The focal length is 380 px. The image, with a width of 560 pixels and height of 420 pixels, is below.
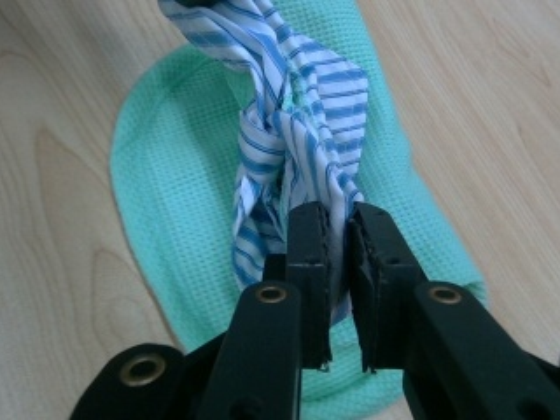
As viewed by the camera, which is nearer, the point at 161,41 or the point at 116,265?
the point at 116,265

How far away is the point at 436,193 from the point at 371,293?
13.1 cm

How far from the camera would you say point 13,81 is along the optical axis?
16.3cm

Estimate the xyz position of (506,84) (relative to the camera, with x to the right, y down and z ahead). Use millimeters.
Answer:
(142, -78, 228)

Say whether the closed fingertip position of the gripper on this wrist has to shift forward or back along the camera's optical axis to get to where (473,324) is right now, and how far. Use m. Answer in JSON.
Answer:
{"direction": "back", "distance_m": 0.052}

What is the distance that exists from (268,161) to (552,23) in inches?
11.38

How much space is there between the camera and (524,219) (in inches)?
7.45

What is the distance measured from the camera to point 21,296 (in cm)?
13.3

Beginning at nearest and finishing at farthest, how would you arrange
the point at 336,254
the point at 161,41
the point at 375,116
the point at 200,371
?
the point at 200,371 → the point at 336,254 → the point at 375,116 → the point at 161,41

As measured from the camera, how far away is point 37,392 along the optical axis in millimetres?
123

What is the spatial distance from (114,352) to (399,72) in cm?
19.4

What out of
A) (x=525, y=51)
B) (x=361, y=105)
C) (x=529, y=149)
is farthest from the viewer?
(x=525, y=51)

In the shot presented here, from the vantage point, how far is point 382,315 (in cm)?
6.9

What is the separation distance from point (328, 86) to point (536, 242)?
0.14 meters

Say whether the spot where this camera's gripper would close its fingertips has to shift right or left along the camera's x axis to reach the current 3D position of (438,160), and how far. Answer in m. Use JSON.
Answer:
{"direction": "right", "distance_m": 0.066}

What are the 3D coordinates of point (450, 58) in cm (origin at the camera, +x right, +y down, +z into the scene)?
(10.4, -9.3, 22.5)

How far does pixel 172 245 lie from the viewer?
0.485ft

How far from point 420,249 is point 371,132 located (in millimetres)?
54

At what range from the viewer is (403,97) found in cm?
20.5

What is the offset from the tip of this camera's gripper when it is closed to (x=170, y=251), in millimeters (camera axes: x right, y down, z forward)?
(-57, 9, 35)

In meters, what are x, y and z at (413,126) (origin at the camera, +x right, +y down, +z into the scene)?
(0.071, -0.044, 0.198)

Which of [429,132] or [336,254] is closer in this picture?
[336,254]

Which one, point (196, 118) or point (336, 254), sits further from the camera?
point (196, 118)

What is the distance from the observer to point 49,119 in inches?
6.28

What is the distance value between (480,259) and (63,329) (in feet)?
0.57

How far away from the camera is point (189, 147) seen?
16.6 centimetres

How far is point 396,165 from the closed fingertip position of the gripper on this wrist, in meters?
0.07
